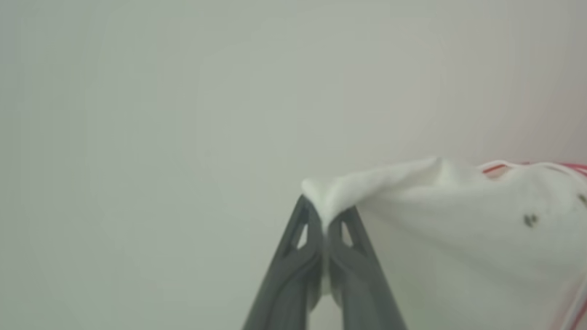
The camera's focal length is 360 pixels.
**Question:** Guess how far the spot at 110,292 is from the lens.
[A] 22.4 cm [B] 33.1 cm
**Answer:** [B] 33.1 cm

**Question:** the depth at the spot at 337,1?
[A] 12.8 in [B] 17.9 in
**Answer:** [A] 12.8 in

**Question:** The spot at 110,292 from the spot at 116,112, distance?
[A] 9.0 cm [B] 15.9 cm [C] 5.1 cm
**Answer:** [B] 15.9 cm

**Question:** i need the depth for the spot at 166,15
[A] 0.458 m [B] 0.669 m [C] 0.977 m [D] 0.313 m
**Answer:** [D] 0.313 m

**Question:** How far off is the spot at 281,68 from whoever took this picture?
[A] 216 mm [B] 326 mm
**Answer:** [B] 326 mm

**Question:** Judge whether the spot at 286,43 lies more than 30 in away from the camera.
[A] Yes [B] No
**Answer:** [B] No

